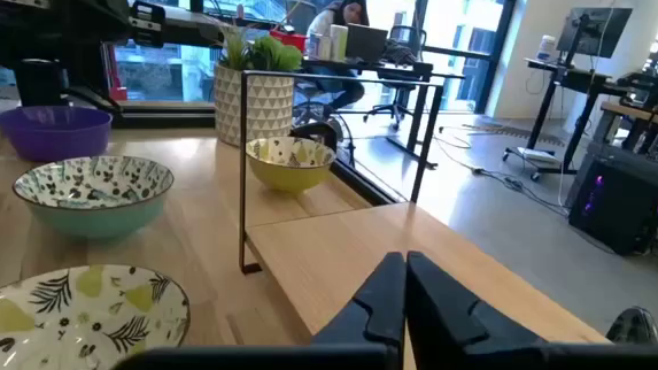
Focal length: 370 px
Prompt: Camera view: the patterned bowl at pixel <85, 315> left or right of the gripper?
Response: It's left for the patterned bowl at pixel <85, 315>.

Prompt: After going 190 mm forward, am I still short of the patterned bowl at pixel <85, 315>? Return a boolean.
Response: false

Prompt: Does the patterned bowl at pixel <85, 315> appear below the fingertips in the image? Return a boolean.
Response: True.

